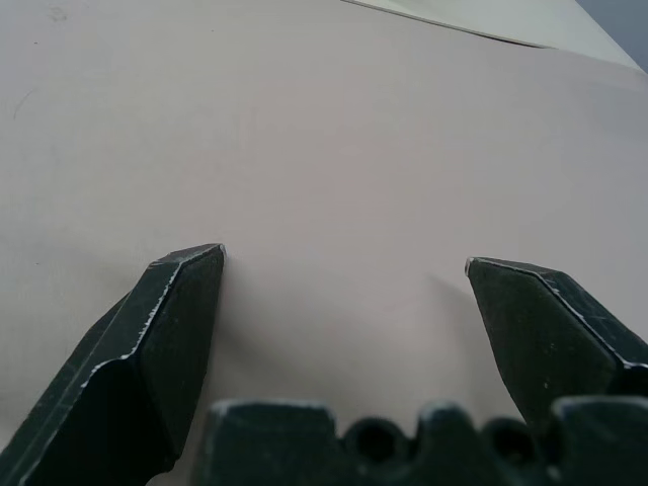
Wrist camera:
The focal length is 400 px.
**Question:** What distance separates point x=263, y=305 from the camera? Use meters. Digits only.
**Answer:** 0.101

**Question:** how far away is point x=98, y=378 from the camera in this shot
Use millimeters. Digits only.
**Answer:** 54

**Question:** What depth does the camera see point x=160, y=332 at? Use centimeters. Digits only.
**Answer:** 6.2

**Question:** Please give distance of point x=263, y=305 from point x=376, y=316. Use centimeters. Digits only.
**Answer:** 3.0

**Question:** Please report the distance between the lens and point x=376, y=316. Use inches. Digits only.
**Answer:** 4.2

